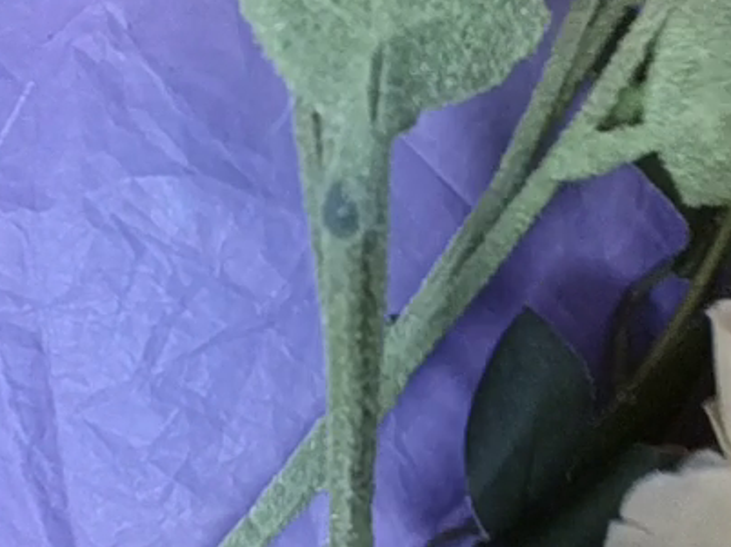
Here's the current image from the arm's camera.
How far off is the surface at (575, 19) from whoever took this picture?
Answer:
about 8.8 centimetres
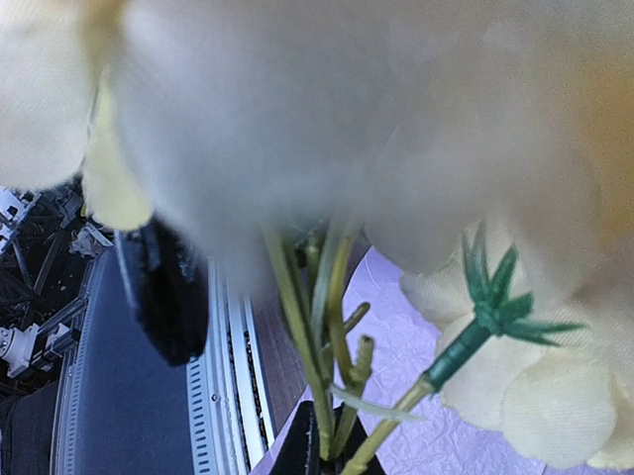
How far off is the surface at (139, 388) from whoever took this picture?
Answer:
about 45.7 centimetres
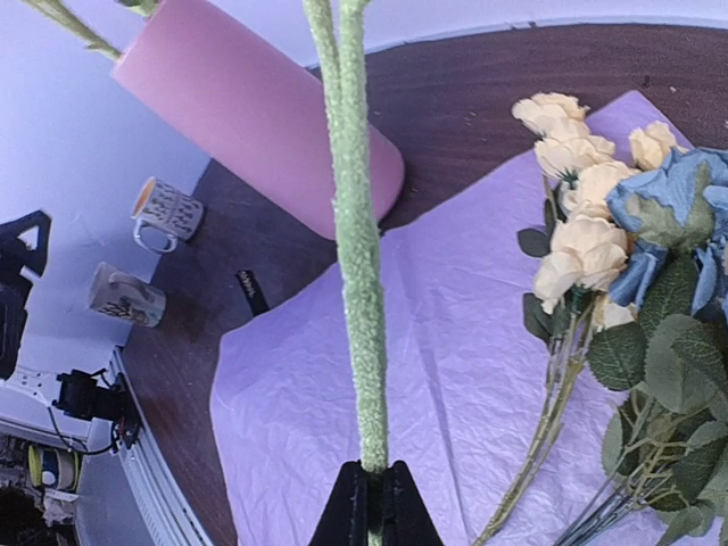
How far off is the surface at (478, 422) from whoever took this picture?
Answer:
about 24.5 centimetres
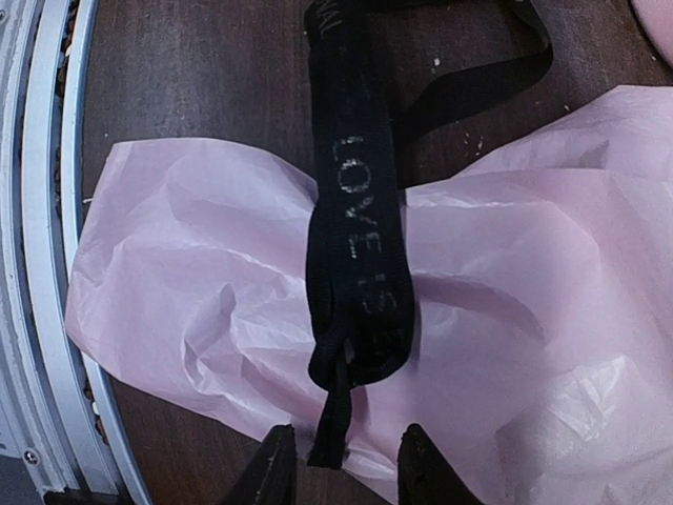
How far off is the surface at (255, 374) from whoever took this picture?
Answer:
about 10.7 centimetres
